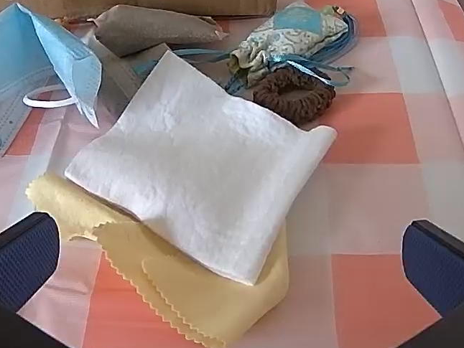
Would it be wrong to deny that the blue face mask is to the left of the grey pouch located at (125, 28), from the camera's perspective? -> yes
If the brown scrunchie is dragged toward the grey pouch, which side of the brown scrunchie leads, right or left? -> left
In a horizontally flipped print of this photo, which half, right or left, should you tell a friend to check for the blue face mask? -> right
